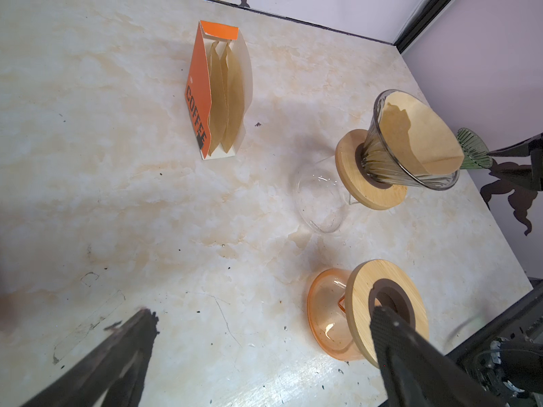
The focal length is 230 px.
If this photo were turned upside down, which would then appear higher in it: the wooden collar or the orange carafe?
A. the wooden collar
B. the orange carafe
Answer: B
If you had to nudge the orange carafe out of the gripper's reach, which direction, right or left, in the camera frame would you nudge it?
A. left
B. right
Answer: B
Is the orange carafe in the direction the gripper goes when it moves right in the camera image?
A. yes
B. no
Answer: A
